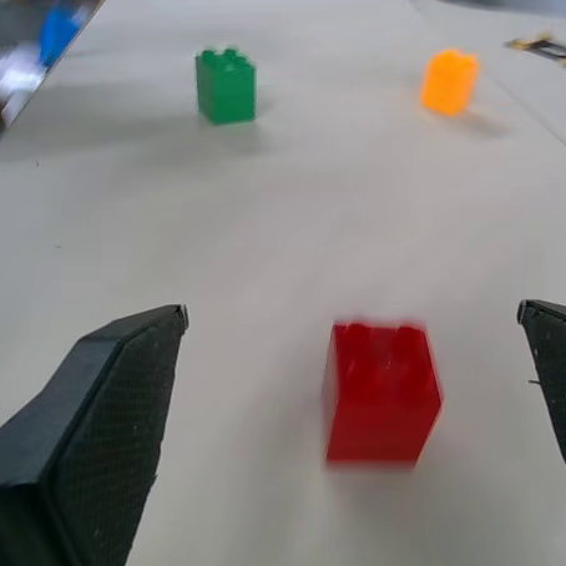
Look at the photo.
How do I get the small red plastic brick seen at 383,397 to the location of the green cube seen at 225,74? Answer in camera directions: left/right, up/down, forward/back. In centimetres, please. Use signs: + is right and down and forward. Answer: [-8.4, -16.5, 17.2]
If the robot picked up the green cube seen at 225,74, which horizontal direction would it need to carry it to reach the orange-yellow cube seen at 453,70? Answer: right
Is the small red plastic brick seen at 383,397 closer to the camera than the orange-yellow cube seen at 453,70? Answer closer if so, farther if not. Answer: closer
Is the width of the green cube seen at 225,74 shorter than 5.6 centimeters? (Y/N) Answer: Y
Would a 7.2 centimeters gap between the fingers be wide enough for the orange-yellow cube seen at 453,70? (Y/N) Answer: Y
